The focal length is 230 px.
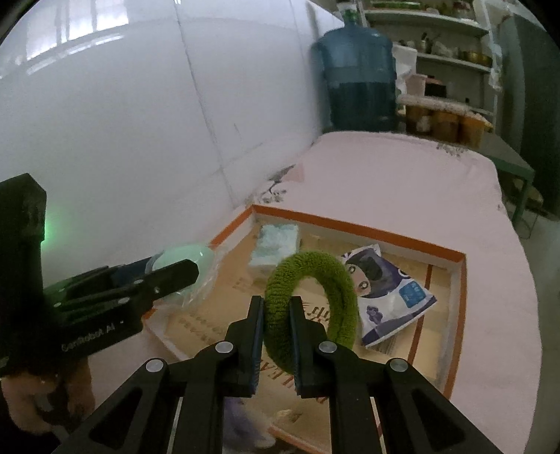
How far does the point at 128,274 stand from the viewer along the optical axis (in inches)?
6.25

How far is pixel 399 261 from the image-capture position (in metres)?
0.24

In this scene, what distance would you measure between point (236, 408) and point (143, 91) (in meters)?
0.38

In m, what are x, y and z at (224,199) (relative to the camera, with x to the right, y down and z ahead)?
(-0.106, -0.054, 0.428)

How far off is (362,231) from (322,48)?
71.9cm

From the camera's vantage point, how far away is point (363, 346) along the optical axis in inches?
6.76

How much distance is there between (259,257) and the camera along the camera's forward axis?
0.25 metres

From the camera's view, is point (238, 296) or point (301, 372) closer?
point (301, 372)

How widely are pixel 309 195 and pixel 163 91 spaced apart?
30.4cm

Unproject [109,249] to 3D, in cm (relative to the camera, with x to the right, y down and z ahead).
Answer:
(-23.3, 2.6, 24.6)

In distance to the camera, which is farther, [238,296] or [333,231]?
[333,231]

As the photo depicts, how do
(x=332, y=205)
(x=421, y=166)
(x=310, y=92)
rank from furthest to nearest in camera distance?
(x=310, y=92)
(x=421, y=166)
(x=332, y=205)

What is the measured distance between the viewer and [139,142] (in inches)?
10.25

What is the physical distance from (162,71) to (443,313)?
479mm

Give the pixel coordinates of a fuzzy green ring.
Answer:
[315,286]

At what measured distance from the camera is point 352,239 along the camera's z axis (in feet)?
0.89

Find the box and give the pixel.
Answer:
(356,224)

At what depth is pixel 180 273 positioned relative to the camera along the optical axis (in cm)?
14.8

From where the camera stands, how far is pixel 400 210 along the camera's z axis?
32.5 centimetres
